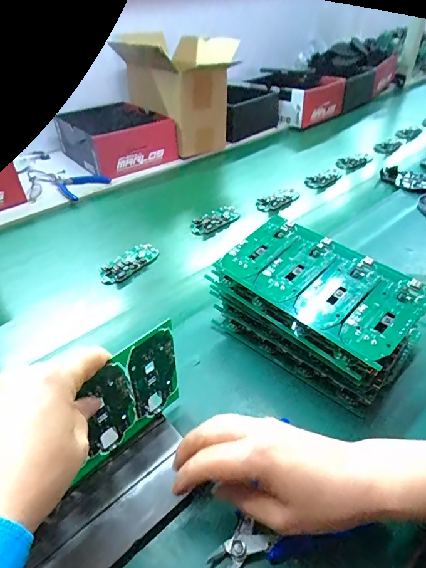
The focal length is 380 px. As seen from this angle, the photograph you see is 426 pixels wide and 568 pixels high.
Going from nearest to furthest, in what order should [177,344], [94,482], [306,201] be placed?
[94,482] < [177,344] < [306,201]

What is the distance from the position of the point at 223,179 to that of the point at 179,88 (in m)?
0.230

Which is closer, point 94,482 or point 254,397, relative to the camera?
point 94,482

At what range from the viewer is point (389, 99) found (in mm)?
1146

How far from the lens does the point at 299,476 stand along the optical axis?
239mm

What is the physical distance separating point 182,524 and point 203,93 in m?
0.736

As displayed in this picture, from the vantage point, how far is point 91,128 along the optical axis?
0.761 metres

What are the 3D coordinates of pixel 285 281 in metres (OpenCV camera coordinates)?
(0.072, -0.002, 0.379)

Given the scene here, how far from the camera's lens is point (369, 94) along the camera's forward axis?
3.538ft

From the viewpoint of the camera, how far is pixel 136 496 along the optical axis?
0.990 ft

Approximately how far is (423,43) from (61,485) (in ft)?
4.554

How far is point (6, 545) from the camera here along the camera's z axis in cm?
16.2

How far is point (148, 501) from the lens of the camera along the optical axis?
0.299 meters

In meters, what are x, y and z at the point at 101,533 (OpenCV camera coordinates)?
(-0.082, 0.185, 0.283)

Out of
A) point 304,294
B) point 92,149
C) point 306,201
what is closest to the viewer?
point 304,294

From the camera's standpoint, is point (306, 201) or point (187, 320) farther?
point (306, 201)

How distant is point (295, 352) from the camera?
1.298ft

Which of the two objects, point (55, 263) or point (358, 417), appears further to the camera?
point (55, 263)

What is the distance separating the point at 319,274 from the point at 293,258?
0.035 m

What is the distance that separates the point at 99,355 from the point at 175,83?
2.099 ft

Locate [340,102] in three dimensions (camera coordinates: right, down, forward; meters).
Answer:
(0.329, -0.469, 0.987)

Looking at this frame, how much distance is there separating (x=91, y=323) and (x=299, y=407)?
51.8 cm

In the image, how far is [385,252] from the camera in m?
0.586
